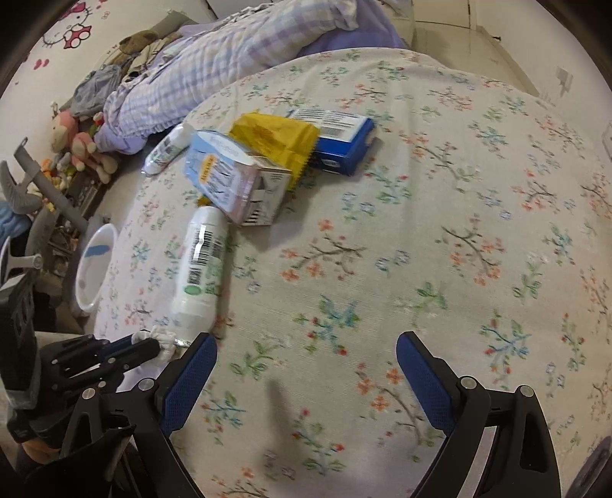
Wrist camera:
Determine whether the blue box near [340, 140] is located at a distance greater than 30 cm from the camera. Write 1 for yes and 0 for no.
0
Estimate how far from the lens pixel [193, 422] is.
15.3 cm
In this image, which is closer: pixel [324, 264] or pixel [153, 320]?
pixel [324, 264]
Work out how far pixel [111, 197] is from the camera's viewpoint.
112.2 cm
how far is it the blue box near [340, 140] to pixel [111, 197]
169.8 cm
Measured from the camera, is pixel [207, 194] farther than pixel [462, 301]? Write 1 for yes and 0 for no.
1
